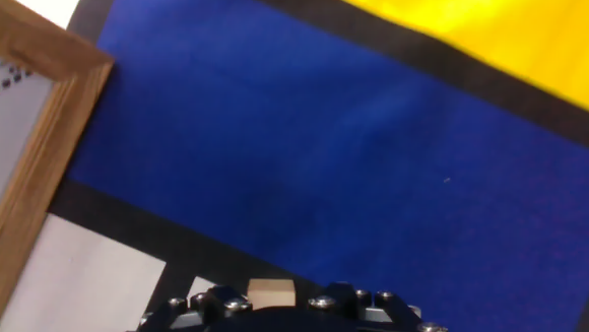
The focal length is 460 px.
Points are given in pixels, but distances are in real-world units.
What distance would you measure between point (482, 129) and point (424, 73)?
53 mm

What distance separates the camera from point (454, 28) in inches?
11.99

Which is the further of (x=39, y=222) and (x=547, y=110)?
(x=547, y=110)

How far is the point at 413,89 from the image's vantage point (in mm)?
303

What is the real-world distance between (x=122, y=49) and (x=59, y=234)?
124 millimetres

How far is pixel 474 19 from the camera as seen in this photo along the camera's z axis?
0.305 metres

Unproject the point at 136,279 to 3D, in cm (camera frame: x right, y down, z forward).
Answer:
(-10.1, 7.2, 29.2)

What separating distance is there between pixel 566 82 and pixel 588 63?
0.066 feet

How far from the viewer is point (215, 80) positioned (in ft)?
0.974

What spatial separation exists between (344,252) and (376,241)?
22 millimetres

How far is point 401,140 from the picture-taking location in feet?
0.991

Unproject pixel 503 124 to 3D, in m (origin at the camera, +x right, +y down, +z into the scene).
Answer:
(0.137, -0.027, 0.305)

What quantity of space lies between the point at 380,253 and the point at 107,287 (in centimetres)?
17.6

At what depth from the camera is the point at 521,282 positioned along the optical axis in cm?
30.4

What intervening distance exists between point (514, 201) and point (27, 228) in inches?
12.11

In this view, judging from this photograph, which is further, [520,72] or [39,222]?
[520,72]

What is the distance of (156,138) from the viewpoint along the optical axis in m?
0.294

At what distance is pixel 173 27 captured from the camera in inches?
11.65

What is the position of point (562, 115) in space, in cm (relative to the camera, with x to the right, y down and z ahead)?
(17.7, -3.4, 30.7)

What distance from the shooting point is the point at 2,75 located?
0.233 meters
